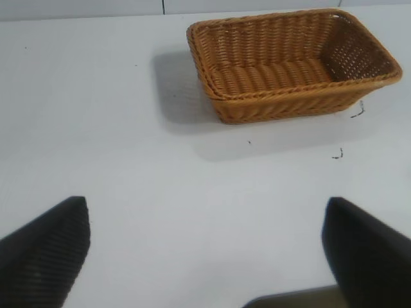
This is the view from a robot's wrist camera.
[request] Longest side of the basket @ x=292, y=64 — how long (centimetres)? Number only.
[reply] 25.8
